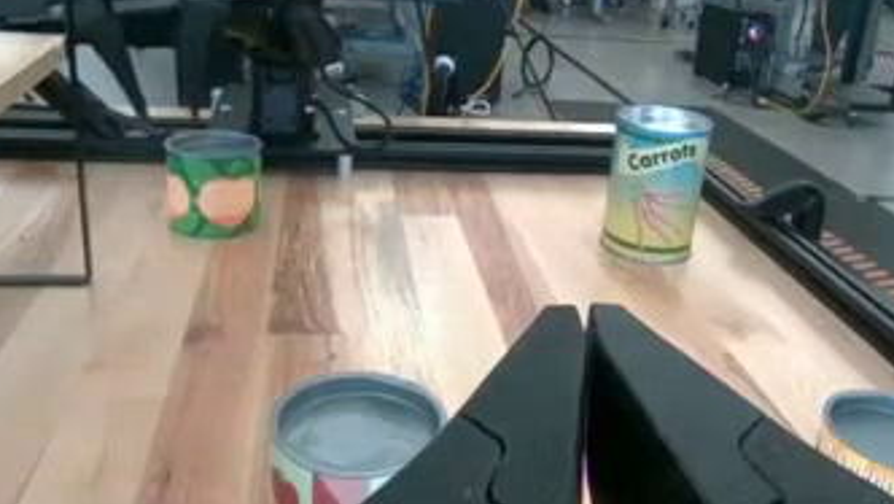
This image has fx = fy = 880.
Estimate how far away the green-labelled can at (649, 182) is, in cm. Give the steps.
Actual size: about 6.2 cm
Edges: (613, 177), (700, 191)
Apparent size = sqrt((700 - 613)^2 + (191 - 177)^2) = 88 px
Depth = focal length * actual size / apparent size = 880 * 6.2 / 88 = 62.0 cm
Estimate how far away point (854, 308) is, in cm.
56.1
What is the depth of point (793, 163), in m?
4.147
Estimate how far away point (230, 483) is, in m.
0.364
